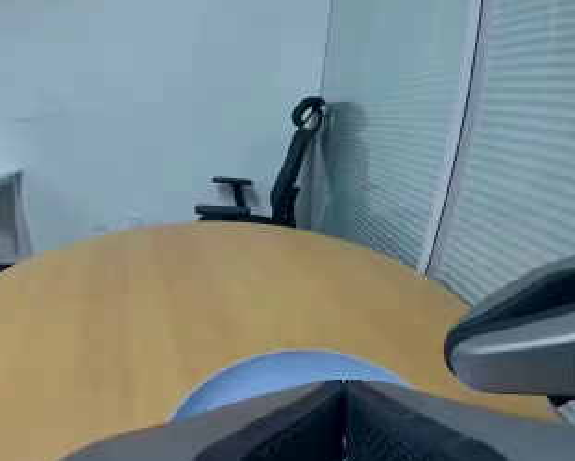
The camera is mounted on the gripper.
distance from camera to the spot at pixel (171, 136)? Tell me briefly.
In this image, the depth of the spot at pixel (171, 136) is roughly 1.678 m.
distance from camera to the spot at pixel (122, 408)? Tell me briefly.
In this image, the depth of the spot at pixel (122, 408) is roughly 0.258 m.
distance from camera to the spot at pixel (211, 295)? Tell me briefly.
In this image, the depth of the spot at pixel (211, 295) is roughly 0.473 m.
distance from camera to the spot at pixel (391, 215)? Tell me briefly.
In this image, the depth of the spot at pixel (391, 215) is roughly 0.865 m.
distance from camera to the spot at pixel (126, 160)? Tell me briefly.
In this image, the depth of the spot at pixel (126, 160) is roughly 1.682 m.
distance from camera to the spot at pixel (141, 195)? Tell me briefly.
In this image, the depth of the spot at pixel (141, 195) is roughly 1.773 m.
